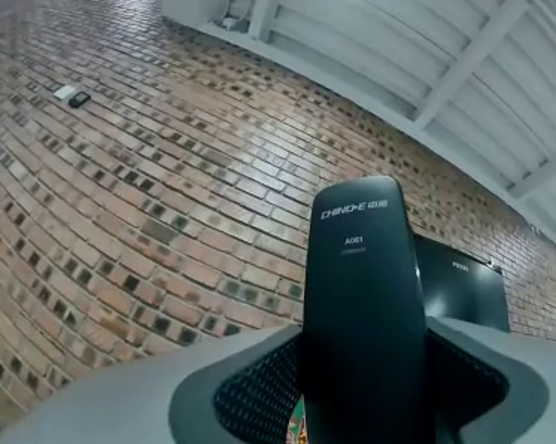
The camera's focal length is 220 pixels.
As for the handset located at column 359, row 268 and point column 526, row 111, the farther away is point column 526, row 111.
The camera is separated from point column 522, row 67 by 78 cm.
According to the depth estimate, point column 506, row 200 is 136 cm from the camera.
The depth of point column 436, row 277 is 38 cm.
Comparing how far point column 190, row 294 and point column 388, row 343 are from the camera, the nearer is point column 388, row 343.
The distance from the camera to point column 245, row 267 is 74 cm.
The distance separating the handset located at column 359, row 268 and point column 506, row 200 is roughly 240 cm.
